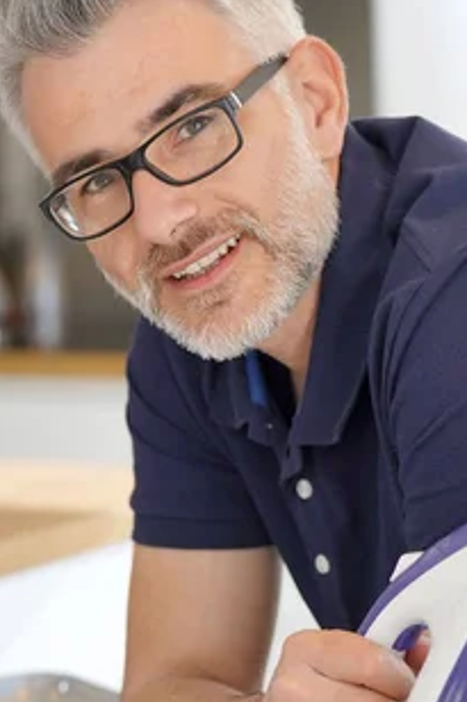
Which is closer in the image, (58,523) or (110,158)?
(110,158)

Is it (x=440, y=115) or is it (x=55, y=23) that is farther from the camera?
(x=440, y=115)

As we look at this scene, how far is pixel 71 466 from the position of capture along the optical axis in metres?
2.52

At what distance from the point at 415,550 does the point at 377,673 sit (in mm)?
146

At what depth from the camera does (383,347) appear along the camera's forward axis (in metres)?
1.29

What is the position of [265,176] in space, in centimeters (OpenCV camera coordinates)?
(2, -12, 145)

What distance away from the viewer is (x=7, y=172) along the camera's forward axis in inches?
161

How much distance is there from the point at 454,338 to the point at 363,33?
8.18 feet

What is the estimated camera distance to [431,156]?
146cm

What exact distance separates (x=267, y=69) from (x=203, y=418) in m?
0.28

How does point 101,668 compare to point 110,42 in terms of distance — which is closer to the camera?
point 110,42

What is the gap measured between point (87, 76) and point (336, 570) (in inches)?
15.4

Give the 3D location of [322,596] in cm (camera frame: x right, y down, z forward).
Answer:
(7, 18, 151)

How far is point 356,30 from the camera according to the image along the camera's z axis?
364cm

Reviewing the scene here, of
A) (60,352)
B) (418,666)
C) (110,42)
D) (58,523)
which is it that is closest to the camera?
(418,666)

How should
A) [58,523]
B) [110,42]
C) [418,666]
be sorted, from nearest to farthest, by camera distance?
[418,666] → [110,42] → [58,523]

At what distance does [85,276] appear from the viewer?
3.96m

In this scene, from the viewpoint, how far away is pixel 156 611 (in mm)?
1567

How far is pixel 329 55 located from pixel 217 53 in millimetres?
116

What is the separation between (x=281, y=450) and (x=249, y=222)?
17 cm

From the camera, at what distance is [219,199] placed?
1.43 m

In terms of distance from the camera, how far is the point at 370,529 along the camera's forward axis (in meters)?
1.45

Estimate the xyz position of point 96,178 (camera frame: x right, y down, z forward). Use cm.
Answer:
(-9, -12, 144)
